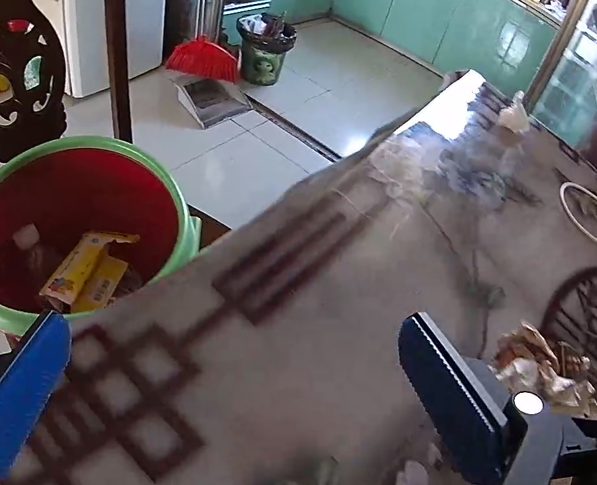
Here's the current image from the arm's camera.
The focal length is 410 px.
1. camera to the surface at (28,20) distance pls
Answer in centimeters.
Roughly 39.9 centimeters.
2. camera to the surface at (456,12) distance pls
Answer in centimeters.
Roughly 210.2 centimeters.
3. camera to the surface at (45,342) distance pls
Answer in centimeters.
Roughly 8.8 centimeters.
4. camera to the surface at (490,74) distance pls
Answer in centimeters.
Roughly 221.6 centimeters.
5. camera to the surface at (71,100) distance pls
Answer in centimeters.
Roughly 144.4 centimeters.
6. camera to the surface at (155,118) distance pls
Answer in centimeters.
Roughly 149.3 centimeters.
